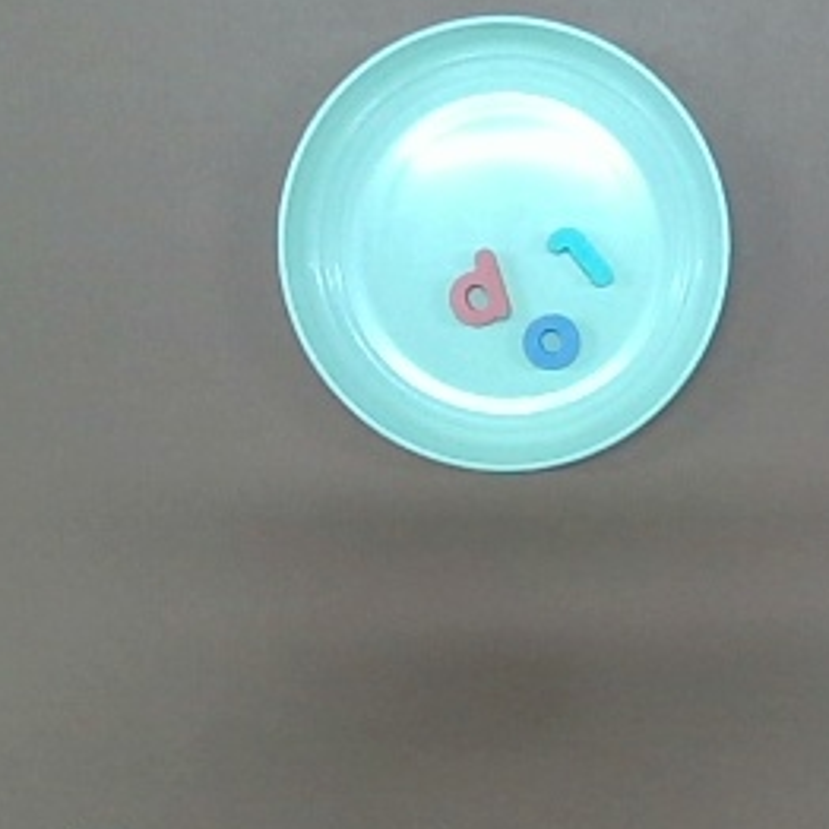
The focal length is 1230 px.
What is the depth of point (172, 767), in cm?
59.1
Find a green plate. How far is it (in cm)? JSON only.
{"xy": [501, 204], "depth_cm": 55.1}
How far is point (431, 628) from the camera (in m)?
0.581
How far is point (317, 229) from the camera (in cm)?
54.0
